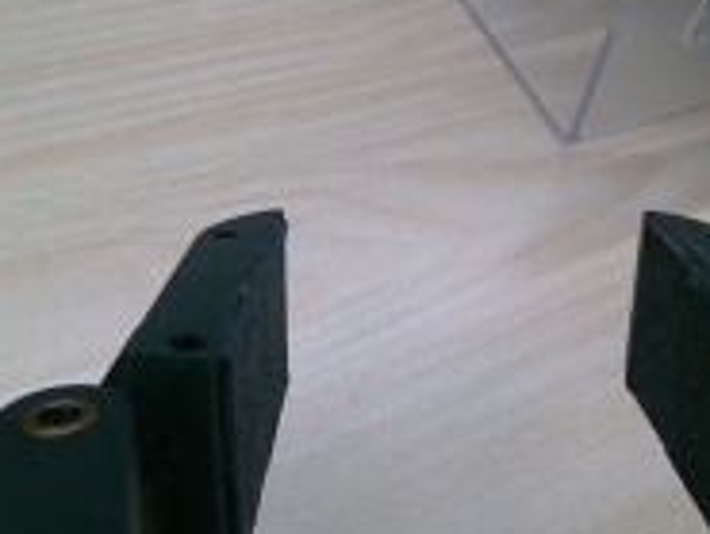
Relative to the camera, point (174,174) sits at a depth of 0.198 m.
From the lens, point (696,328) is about 0.090 m away.
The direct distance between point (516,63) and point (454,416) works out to 0.108 m.
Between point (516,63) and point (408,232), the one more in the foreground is point (408,232).
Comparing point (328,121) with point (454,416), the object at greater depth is point (328,121).
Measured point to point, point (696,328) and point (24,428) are 0.068 m apart.
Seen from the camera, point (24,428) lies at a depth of 0.072 m.
